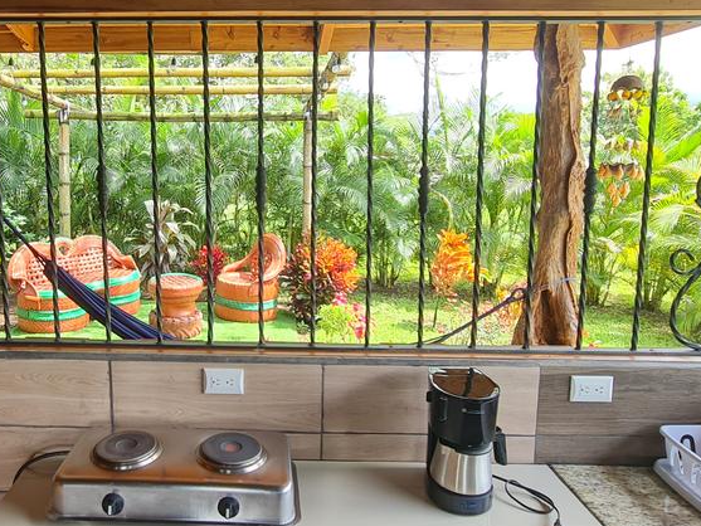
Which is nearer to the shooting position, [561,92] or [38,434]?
[38,434]

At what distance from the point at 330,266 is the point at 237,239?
2.00 m

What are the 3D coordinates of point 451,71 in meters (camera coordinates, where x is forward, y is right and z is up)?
(8.24, 1.35, 2.78)

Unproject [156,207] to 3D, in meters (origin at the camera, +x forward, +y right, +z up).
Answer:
(1.43, -0.54, 0.15)

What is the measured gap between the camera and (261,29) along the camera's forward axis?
132 centimetres

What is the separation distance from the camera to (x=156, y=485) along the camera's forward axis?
3.46ft

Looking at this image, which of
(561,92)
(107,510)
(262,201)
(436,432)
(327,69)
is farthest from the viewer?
(327,69)

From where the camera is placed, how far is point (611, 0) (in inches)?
53.1

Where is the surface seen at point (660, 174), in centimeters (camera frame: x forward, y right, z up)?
(577, 277, 85)

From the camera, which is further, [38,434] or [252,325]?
[252,325]

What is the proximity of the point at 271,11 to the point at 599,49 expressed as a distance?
32.3 inches

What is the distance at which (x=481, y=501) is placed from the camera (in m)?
1.22

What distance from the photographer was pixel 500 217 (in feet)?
21.8

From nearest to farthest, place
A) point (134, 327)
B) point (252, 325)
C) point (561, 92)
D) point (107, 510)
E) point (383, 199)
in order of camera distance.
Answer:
point (107, 510) < point (134, 327) < point (561, 92) < point (252, 325) < point (383, 199)

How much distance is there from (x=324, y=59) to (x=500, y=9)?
3624mm

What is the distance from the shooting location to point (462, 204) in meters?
6.93

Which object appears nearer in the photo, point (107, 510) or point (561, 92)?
point (107, 510)

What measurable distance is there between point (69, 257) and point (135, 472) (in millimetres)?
2853

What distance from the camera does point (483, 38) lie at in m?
1.44

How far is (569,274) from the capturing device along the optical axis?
2967 millimetres

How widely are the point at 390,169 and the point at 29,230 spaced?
436 centimetres

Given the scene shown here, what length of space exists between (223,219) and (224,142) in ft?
3.46

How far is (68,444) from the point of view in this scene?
4.17ft
